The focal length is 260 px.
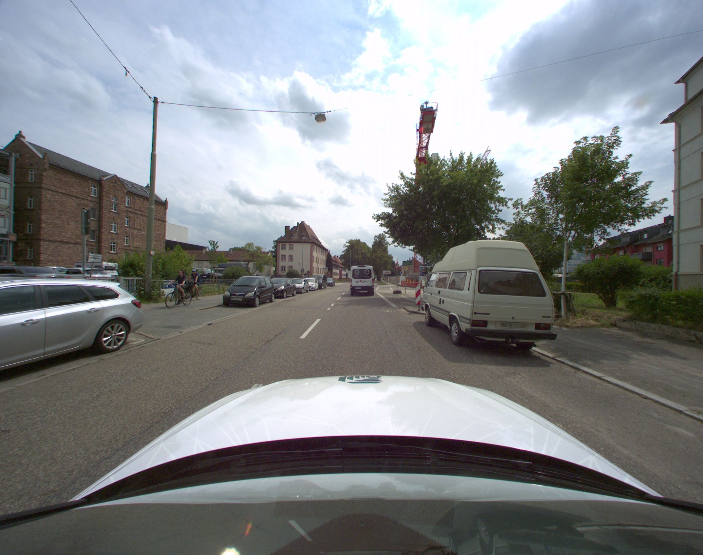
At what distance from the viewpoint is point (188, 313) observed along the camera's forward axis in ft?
34.4

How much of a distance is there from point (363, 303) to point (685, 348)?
11.7 meters

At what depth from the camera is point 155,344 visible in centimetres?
613

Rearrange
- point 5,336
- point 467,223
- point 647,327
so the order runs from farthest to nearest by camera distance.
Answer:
point 467,223 → point 647,327 → point 5,336

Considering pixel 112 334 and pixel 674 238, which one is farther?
pixel 674 238

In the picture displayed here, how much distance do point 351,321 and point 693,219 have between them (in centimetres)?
2501

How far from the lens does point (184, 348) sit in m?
5.82

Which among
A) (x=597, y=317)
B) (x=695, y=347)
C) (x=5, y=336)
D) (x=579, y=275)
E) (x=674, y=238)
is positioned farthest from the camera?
(x=674, y=238)

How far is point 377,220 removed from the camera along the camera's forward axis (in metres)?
19.9

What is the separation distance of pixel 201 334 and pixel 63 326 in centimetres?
285

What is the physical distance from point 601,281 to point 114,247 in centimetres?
6850

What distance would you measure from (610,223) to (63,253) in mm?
64506

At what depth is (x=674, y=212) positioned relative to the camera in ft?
63.2

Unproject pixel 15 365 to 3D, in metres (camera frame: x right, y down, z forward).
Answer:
(-5.12, 1.33, 3.94)

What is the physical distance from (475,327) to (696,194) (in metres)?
24.3

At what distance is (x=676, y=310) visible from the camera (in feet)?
22.7

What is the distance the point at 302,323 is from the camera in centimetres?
878

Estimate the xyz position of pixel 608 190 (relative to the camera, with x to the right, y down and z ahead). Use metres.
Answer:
(8.12, -2.73, 8.47)

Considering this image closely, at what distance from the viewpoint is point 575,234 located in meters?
9.72

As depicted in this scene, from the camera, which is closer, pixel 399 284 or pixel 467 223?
pixel 467 223

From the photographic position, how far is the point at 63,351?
452cm

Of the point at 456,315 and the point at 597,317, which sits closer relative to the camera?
the point at 456,315

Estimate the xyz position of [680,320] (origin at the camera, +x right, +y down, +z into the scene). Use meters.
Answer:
(8.47, 1.14, 6.86)
